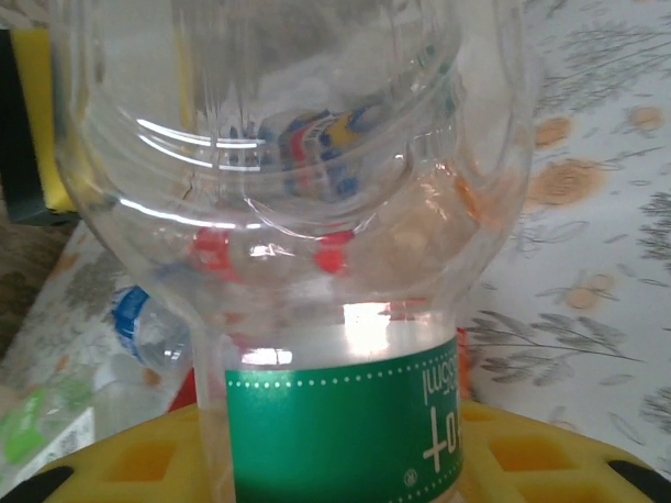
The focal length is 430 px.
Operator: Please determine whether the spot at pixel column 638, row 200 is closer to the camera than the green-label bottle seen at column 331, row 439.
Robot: No
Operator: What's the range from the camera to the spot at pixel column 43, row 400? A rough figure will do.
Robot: 32 centimeters
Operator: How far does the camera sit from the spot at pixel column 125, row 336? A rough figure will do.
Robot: 30 centimeters
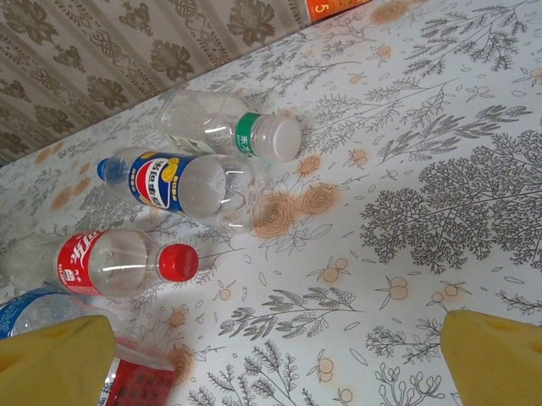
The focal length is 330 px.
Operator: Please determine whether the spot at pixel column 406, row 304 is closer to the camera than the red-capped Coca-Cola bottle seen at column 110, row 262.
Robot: Yes
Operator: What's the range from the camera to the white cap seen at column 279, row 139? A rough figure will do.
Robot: 28 centimeters
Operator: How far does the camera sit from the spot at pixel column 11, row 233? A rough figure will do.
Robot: 50 centimeters
